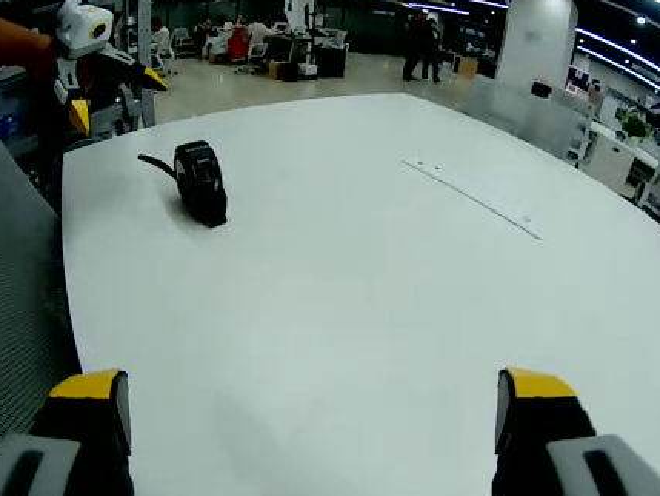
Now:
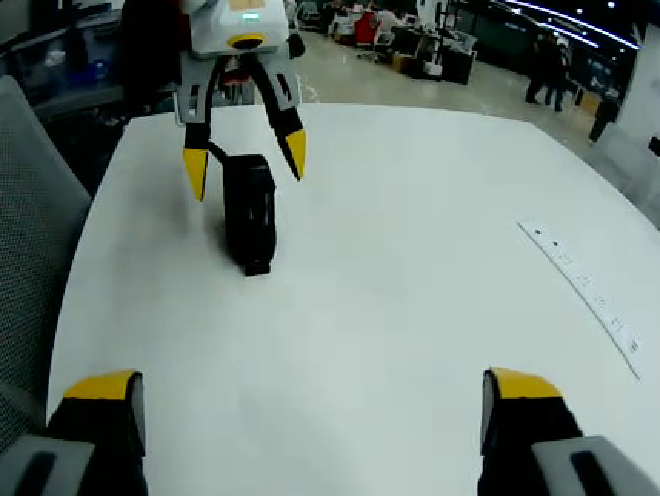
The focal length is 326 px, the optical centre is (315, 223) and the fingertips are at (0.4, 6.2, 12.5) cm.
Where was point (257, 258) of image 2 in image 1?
[214, 214]
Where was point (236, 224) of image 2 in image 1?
[194, 191]
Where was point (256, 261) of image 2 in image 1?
[213, 217]
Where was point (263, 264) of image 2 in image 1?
[220, 217]
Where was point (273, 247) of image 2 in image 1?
[225, 205]
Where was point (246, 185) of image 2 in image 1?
[200, 160]
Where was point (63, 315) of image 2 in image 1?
[69, 294]
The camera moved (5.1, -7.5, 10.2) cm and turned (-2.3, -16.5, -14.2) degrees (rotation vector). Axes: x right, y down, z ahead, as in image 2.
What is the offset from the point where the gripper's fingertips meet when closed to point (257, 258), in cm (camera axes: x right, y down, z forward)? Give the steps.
Same point in image 1: (214, 214)
Lens distortion: small
With the camera's turn undone = (214, 214) rotated by (2.3, 16.5, 14.2) degrees = (316, 189)
Shift in y = 189 - 258 = -69 px
Pixels from centre = 189 - 223 = -34 px
Depth = (focal length * move down - pixels from centre * move ahead) / shift = (326 * (-7.5) - (-34) * 10.2) / (-69) = (-2445 - (-346.8)) / (-69) = -2098.2 / (-69) = 30.4 cm
Right of the camera = (x - centre x) * depth / focal length = (257 - 315) * 30.4 / 326 = -5.4 cm
Down from the camera = (y - centre y) * depth / focal length = (258 - 223) * 30.4 / 326 = 3.3 cm
From the fingertips = (right, down, depth) - fingertips = (-5.4, 3.3, 30.4) - (0.4, 6.2, 12.5) = (-5.8, -2.9, 17.9) cm
Between the fingers? no
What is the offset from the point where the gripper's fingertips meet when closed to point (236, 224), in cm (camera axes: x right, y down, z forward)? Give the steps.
Same point in image 1: (194, 191)
Lens distortion: too large to triangulate
Estimated depth ~ 28.3 cm
Right of the camera = (x - centre x) * depth / focal length = (236 - 315) * 28.3 / 326 = -6.9 cm
Down from the camera = (y - centre y) * depth / focal length = (224 - 223) * 28.3 / 326 = 0.1 cm
From the fingertips = (right, down, depth) - fingertips = (-6.9, 0.1, 28.3) - (0.4, 6.2, 12.5) = (-7.3, -6.1, 15.8) cm
Between the fingers? no
